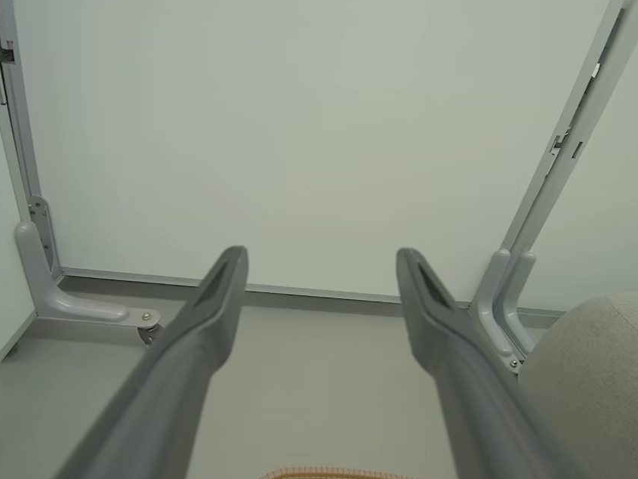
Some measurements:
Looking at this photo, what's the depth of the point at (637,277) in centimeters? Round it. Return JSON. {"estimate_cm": 92}
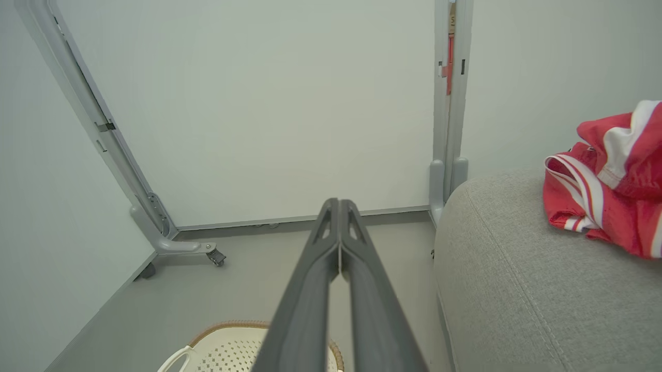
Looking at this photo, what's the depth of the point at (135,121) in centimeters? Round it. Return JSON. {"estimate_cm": 76}
